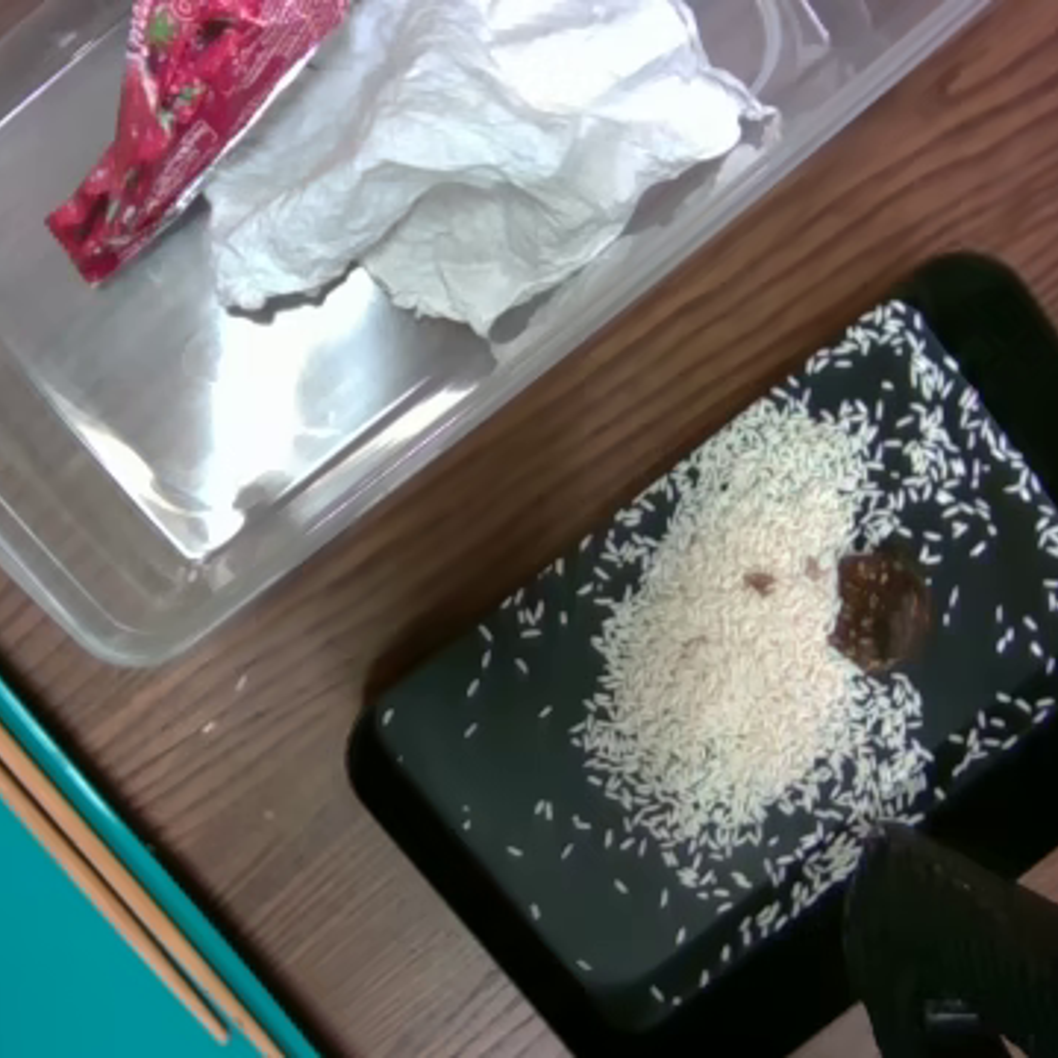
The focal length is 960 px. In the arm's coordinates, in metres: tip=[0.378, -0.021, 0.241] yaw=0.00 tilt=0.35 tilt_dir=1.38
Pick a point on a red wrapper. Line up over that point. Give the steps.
Red wrapper: pixel (216, 48)
Going straight down, the gripper lands at: (343, 562)
Offset right in the picture ≈ -0.040 m
Offset up in the picture ≈ 0.161 m
Picture right, in the arm's axes = (cos(yaw), sin(yaw)) = (cos(0.00), sin(0.00)) = (1.000, 0.000)
Picture up, in the arm's axes = (-sin(yaw), cos(yaw)) = (0.000, 1.000)
Move = offset right · picture right + offset up · picture up = -0.040 · (1.000, 0.000) + 0.161 · (0.000, 1.000) = (-0.040, 0.161) m
Target = tip + move = (0.378, -0.021) + (-0.040, 0.161) = (0.338, 0.140) m
Length of the move = √((-0.040)² + 0.161²) = 0.166 m
Lined up already (within 0.02 m)? 0.166 ≥ 0.02, so no
